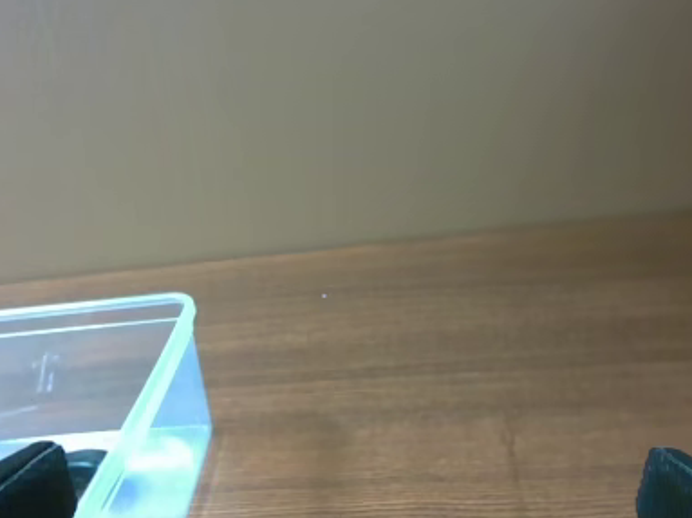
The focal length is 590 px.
Q1. Figure out the distance from the fingertips to the container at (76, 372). I need it in cm. Leave out the unit.
A1. 33.2

